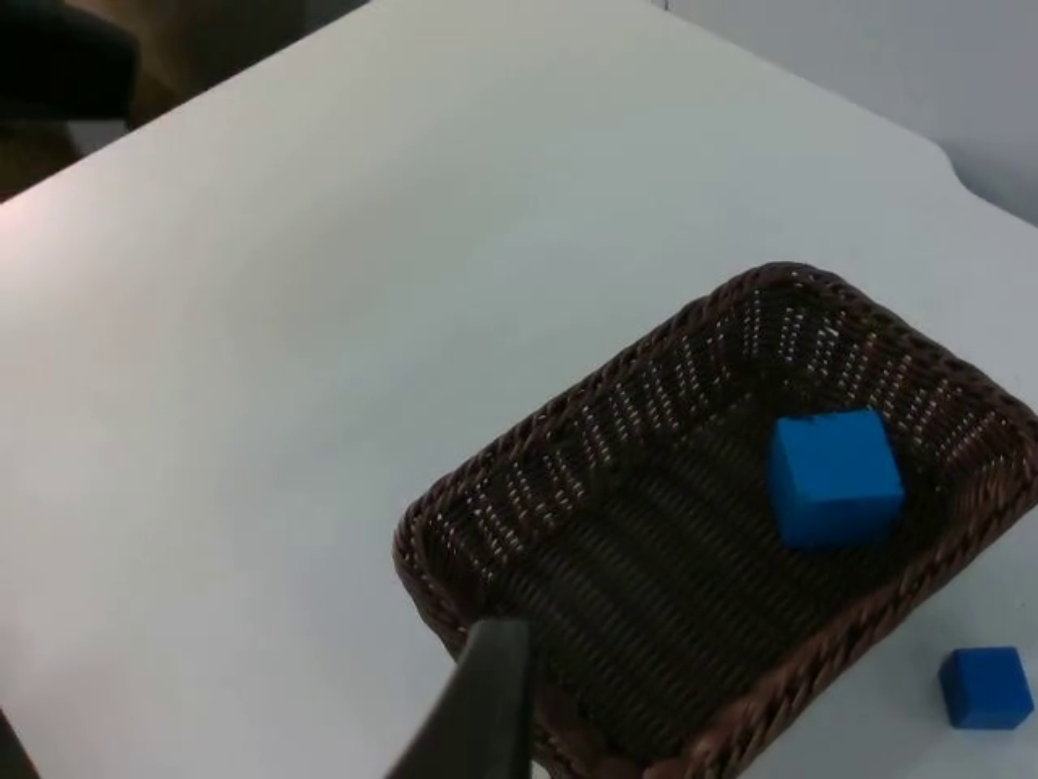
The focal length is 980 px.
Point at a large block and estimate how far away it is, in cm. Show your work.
Pixel: (832, 477)
Endpoints: (828, 414), (842, 544)
Size in pixels = √((842 - 828)² + (544 - 414)²) = 131 px
True size ≈ 6.6 cm
Distance = focal length × true size / size in pixels = 980 × 6.6 / 131 = 49.4 cm
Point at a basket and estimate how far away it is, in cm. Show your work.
Pixel: (537, 437)
Endpoints: (598, 370), (852, 663)
Size in pixels = √((852 - 598)² + (663 - 370)²) = 388 px
True size ≈ 19.3 cm
Distance = focal length × true size / size in pixels = 980 × 19.3 / 388 = 48.7 cm
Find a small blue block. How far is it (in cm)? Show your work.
Pixel: (986, 684)
Endpoints: (984, 647), (987, 730)
Size in pixels = √((987 - 984)² + (730 - 647)²) = 83 px
True size ≈ 3.9 cm
Distance = focal length × true size / size in pixels = 980 × 3.9 / 83 = 46.0 cm
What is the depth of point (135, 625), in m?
0.541
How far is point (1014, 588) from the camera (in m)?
0.509
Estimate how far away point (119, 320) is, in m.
0.683
